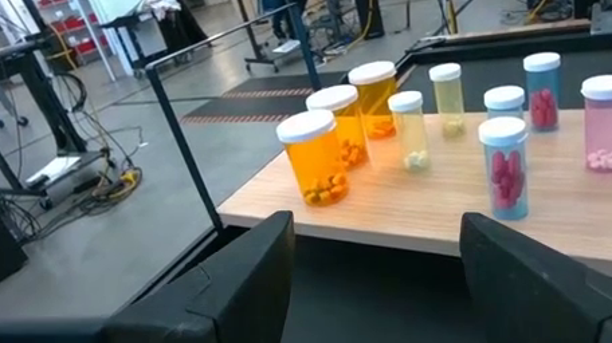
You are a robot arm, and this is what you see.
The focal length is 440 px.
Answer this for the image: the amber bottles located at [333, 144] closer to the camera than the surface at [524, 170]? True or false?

False

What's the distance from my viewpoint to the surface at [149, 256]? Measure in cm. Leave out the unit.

167.8

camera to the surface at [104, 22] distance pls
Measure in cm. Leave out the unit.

342.9

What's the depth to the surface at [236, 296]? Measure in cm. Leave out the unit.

6.9

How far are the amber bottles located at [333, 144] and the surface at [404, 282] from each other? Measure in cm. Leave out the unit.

11.7

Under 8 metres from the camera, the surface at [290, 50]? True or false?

True

